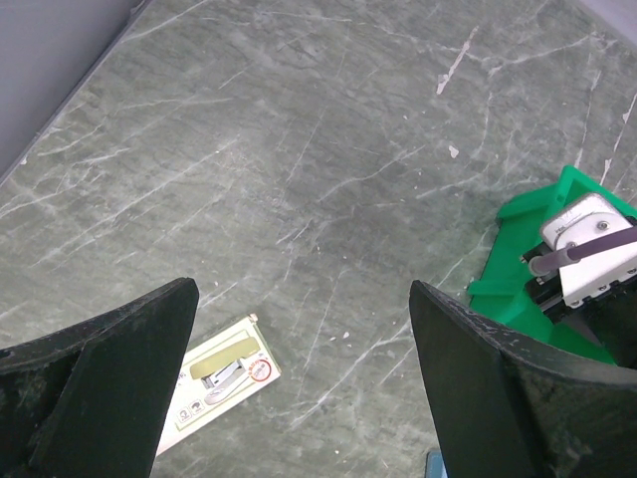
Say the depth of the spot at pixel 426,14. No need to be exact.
About 0.43 meters from the camera.

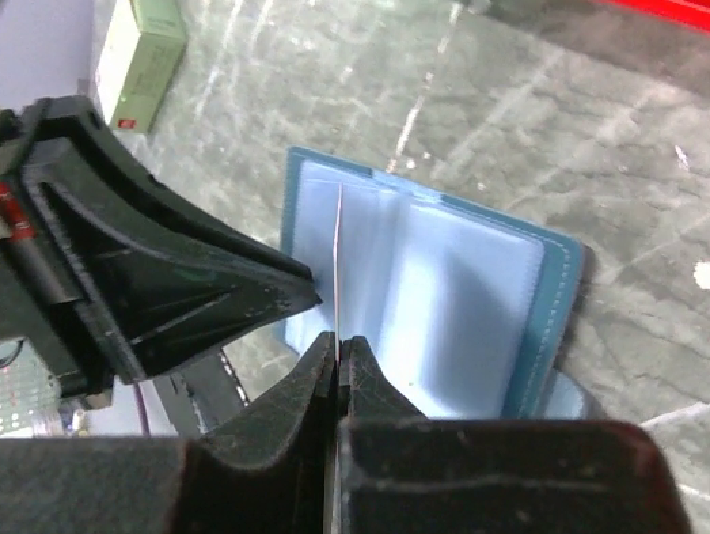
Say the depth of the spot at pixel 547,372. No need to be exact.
About 0.16 meters from the camera.

